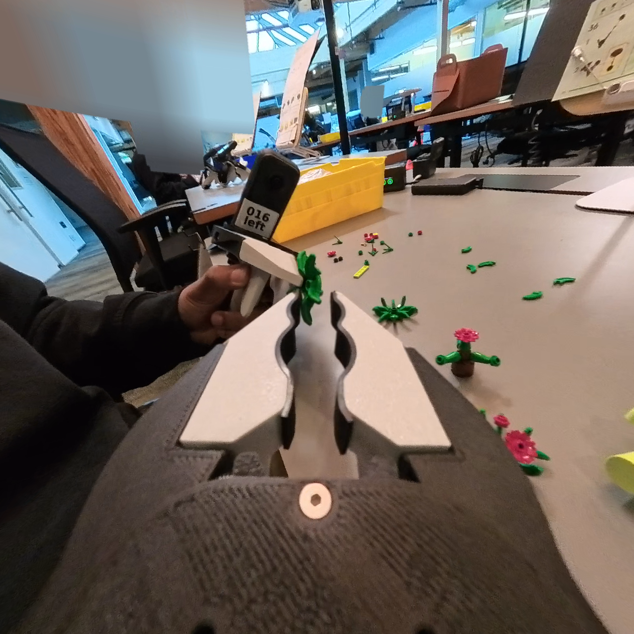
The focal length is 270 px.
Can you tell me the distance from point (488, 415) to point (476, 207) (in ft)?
1.486

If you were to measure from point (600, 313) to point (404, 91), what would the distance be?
3.138 metres

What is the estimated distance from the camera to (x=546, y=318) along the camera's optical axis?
0.233 meters

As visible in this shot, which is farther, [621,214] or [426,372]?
[621,214]

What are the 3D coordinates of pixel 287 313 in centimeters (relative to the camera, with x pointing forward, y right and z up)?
(11.2, -1.2, 0.2)

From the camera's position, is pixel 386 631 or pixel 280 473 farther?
pixel 280 473

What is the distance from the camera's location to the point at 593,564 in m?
0.113

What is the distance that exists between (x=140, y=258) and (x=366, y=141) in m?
2.658

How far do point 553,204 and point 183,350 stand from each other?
58.9 cm

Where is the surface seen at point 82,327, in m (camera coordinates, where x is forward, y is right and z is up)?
(0.285, -0.252, -0.011)

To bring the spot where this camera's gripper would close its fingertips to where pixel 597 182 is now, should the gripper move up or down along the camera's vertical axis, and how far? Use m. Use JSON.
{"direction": "up", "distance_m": 0.222}

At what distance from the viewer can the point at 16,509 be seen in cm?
12.9

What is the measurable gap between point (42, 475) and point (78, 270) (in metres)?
4.941

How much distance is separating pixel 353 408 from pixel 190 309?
23.5 cm

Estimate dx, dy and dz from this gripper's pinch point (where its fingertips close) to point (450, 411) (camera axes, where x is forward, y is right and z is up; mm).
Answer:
(-81, 36, -40)

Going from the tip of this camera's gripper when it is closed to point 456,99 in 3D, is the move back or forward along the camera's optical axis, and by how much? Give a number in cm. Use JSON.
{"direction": "forward", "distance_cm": 174.2}

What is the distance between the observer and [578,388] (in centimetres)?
17.6

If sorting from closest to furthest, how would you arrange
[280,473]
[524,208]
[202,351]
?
[280,473] → [202,351] → [524,208]

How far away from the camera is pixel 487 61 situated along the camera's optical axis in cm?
180.3

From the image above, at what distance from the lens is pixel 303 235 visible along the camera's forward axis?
1.924ft

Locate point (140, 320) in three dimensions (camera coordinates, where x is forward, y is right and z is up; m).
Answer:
(0.286, -0.190, -0.003)

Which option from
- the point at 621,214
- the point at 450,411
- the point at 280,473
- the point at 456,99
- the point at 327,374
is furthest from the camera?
the point at 456,99

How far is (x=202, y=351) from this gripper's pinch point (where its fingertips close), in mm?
200

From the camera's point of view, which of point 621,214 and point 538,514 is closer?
point 538,514

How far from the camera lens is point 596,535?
12.0cm

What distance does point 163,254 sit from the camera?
3.708 ft

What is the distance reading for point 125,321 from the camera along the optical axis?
0.287 m
